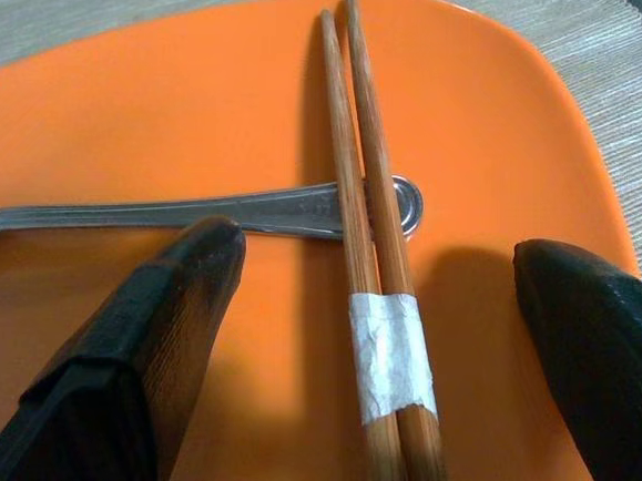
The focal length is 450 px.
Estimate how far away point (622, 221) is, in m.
0.107
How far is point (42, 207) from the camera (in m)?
0.126
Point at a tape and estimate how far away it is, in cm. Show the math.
Pixel: (391, 352)
Endpoints: (385, 295), (398, 410)
Size in pixels = √((398 − 385)² + (410 − 295)²) = 116 px
Physical size ≈ 2.1 cm
Depth = focal length × physical size ÷ size in pixels = 450 × 2.1 ÷ 116 = 8.1 cm
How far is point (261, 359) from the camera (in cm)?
10.1
